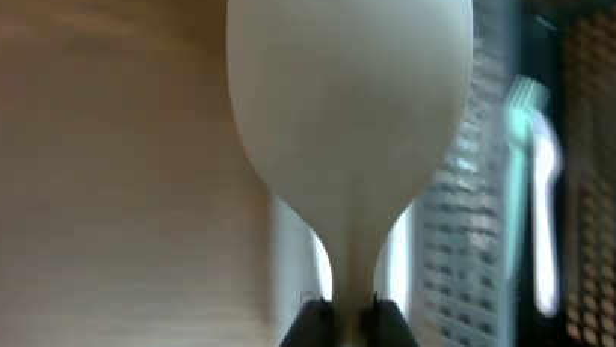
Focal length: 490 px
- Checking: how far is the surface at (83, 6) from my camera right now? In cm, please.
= 29.7
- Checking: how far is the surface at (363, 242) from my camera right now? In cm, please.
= 9.9
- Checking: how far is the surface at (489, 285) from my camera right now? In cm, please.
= 27.7
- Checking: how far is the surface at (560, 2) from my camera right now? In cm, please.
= 36.4
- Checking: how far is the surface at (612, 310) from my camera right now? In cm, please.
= 33.3
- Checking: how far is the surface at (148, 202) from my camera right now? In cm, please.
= 30.5
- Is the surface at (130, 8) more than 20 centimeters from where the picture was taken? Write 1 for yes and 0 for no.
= 1
